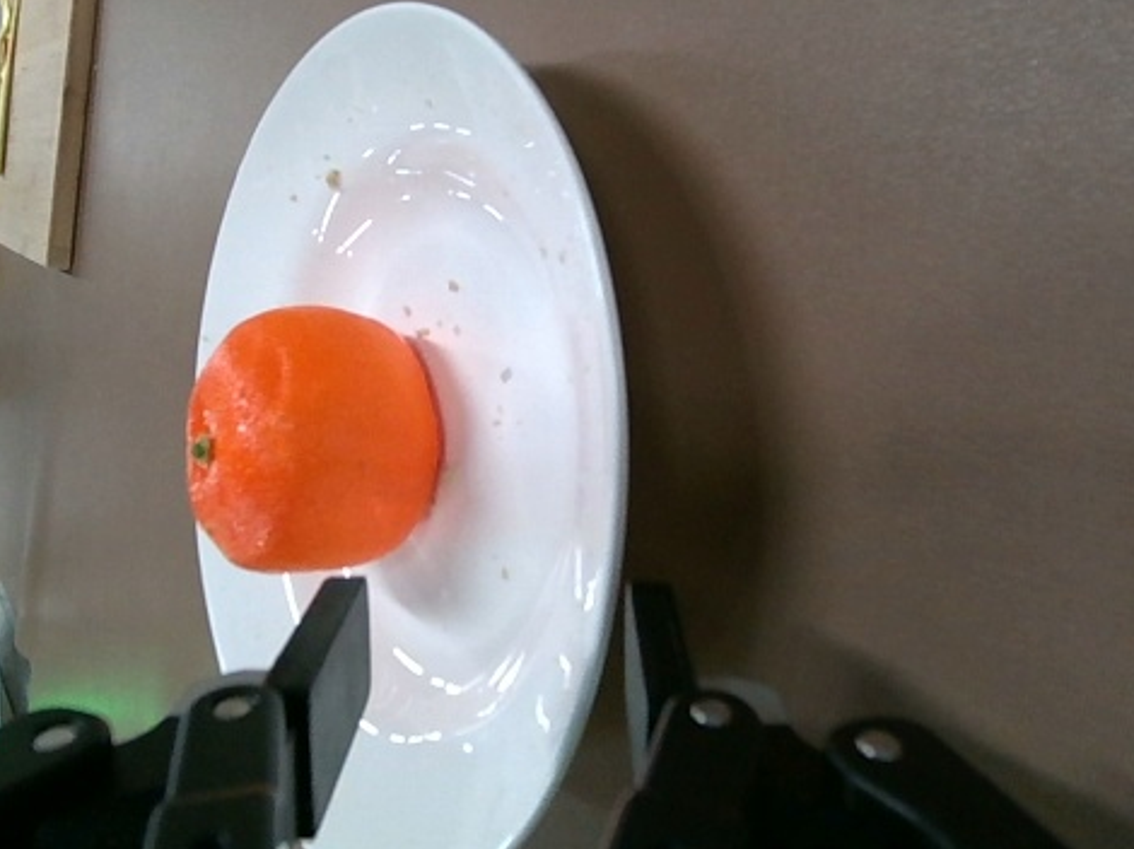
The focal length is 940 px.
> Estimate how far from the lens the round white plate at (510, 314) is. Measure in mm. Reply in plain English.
The round white plate at (510, 314) has a depth from the camera of 238 millimeters.
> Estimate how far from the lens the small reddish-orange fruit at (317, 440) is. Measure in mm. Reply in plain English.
The small reddish-orange fruit at (317, 440) has a depth from the camera of 228 millimeters.
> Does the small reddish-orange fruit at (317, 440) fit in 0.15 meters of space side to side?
Yes.
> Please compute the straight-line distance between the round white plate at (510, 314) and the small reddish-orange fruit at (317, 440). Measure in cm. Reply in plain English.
From the round white plate at (510, 314) to the small reddish-orange fruit at (317, 440) it is 5.7 centimeters.
